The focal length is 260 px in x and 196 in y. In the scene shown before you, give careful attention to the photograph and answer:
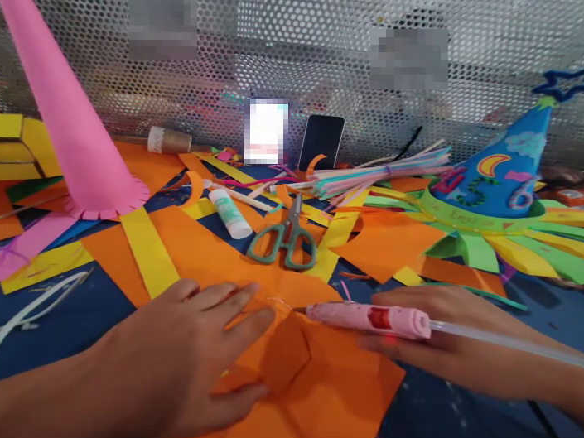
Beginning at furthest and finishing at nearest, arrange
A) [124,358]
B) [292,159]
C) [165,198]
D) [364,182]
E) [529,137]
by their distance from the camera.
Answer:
[292,159] > [364,182] > [165,198] > [529,137] > [124,358]

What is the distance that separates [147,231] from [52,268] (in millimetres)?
109

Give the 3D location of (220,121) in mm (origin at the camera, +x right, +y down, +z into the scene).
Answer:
(-144, -259, 485)

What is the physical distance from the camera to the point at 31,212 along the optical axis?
0.327 m

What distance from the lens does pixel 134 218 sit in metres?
0.342

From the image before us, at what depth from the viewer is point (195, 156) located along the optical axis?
482 millimetres

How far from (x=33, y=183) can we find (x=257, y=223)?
0.366 meters

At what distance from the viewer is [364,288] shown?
0.326 meters

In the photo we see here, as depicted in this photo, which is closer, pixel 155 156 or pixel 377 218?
pixel 377 218

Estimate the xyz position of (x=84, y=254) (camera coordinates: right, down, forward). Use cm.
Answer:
(-25.0, 5.8, 29.4)

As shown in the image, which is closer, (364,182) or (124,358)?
(124,358)

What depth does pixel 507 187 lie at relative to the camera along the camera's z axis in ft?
1.158

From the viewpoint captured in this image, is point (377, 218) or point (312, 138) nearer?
point (377, 218)

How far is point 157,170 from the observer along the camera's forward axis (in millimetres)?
444

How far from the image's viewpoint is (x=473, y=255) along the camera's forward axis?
1.081 feet

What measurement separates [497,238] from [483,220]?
0.112 feet

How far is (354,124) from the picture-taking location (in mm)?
488

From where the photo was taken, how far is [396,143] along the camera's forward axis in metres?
0.520

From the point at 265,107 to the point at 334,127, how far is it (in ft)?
0.456

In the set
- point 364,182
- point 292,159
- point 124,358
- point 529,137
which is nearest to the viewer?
point 124,358

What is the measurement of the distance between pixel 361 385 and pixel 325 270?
13.8 centimetres

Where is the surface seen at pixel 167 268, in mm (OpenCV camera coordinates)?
(-145, 76, 295)

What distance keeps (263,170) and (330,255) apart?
270 millimetres
